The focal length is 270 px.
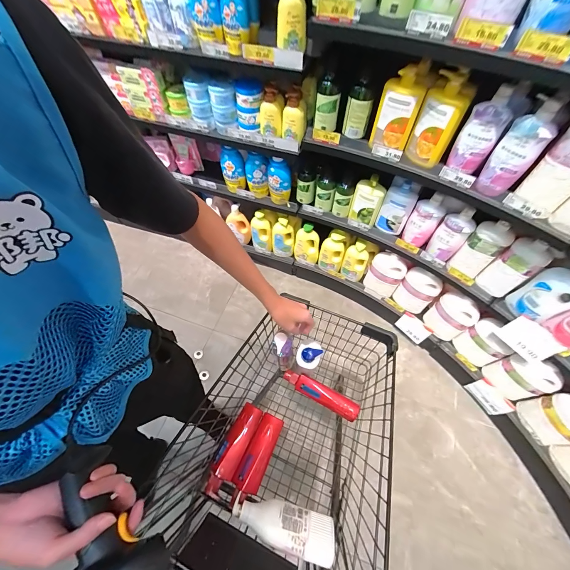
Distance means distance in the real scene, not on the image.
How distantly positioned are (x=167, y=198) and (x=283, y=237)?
111.3 centimetres

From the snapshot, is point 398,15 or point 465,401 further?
point 465,401

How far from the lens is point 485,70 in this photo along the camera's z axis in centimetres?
63.3

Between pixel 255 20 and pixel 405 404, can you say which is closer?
pixel 255 20

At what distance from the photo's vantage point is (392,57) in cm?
66.4

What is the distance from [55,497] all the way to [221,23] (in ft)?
3.52

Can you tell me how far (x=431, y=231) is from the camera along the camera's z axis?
98.4cm

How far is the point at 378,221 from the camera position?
110.7 cm

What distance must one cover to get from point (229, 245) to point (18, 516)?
0.40m

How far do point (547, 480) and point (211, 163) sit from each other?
2.00 meters

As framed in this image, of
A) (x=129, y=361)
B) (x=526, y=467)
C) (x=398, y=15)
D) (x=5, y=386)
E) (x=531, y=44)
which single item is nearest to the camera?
(x=5, y=386)

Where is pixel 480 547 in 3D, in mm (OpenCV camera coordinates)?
(715, 962, 978)

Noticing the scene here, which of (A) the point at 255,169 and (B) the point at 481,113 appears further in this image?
(A) the point at 255,169

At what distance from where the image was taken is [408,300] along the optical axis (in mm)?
1323

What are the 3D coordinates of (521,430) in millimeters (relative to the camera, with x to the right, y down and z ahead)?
(939, 578, 1060)

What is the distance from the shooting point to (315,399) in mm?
797

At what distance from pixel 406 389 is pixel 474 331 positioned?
402mm

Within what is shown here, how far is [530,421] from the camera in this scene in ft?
3.33

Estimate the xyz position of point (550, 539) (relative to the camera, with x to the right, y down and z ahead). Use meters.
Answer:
(0.982, 0.944, 0.989)

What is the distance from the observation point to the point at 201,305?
1.49 m

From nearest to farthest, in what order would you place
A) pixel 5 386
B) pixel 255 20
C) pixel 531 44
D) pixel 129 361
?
1. pixel 5 386
2. pixel 129 361
3. pixel 531 44
4. pixel 255 20

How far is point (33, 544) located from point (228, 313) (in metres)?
1.23

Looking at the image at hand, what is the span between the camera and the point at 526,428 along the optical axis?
1.04m
